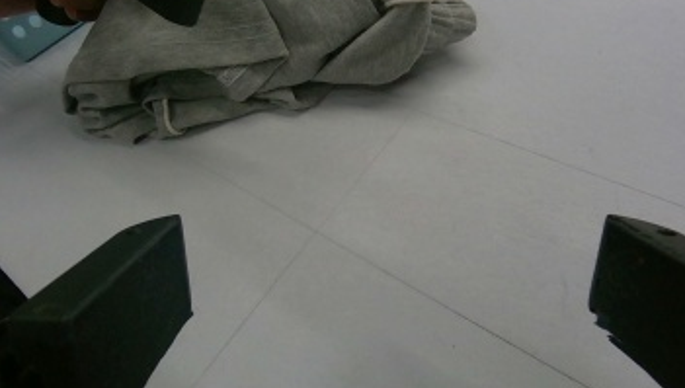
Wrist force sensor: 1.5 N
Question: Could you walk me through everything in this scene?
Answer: A bundled grey garment lies on a pale, white surface marked with thin crossing lines. Two dark gripper fingers reach in from the lower left and right edges. At the top left there is part of a hand-like shape, a dark object and a bit of something teal with pale dots.

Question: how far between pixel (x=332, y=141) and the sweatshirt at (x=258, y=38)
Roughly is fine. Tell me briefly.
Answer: Around 3 inches.

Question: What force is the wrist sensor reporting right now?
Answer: 1.5 N

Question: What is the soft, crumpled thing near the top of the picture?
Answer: A folded grey garment

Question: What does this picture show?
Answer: A robot gripper's open dark fingers face a folded grey garment lying on a white surface with thin lines.

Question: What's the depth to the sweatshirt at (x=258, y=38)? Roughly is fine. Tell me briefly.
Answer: Depth: 9 inches.

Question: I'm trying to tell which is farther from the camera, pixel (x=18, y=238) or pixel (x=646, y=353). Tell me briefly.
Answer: Pixel (x=18, y=238) is more distant.

